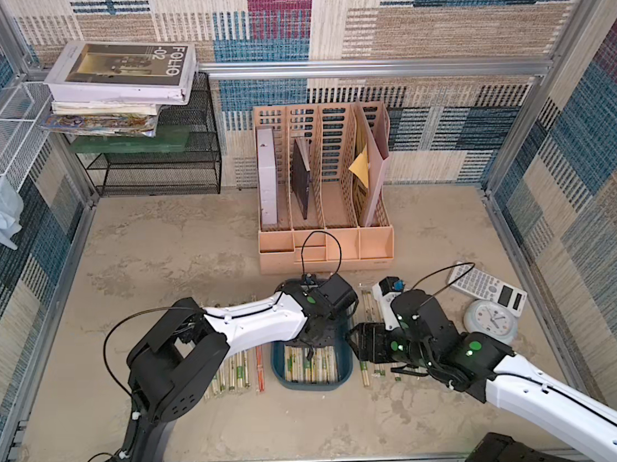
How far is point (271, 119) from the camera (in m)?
1.10
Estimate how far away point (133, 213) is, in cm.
119.2
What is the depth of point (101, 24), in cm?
88.6
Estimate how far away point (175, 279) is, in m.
1.05
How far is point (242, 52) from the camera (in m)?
0.95
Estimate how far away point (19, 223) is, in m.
0.75
